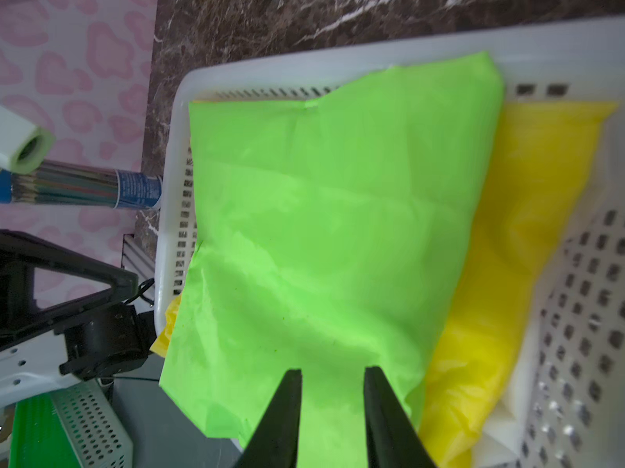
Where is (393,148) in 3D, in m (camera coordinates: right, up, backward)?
(0.037, 0.036, -0.117)

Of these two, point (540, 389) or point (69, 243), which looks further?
point (69, 243)

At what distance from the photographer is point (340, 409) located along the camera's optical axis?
13.4cm

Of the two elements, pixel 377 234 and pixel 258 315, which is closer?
pixel 377 234

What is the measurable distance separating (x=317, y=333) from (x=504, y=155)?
0.13 meters

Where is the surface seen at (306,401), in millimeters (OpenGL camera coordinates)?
(-3, -85, -143)

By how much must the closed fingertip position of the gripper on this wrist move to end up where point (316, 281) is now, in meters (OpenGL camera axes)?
(-0.004, 0.025, -0.056)

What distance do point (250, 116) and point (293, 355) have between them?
15.3 cm

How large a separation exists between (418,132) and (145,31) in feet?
2.28

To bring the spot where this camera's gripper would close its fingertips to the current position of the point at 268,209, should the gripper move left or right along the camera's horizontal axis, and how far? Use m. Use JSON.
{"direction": "left", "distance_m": 0.035}

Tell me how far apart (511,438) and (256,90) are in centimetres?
25.4

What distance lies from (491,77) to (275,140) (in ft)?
0.40

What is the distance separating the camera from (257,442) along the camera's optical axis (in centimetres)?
6.3

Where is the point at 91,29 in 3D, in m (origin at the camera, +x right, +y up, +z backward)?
(-0.408, 0.356, -0.515)

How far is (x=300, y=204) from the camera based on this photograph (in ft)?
0.53

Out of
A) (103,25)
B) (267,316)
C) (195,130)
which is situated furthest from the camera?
(103,25)

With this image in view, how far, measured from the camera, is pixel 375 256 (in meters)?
0.13

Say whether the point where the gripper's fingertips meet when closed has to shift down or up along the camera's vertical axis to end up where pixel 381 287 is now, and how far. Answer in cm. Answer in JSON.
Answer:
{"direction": "up", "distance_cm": 2.7}

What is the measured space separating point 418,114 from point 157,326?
12.58 inches

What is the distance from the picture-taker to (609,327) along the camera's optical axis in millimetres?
92

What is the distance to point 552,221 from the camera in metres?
0.11

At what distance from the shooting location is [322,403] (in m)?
0.14

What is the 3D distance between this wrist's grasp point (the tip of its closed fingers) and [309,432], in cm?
6.5

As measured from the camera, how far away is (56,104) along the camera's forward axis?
51.3cm

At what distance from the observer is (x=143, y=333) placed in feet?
1.30

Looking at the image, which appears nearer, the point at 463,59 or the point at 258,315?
the point at 463,59

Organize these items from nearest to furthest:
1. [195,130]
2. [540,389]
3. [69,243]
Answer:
[540,389], [195,130], [69,243]
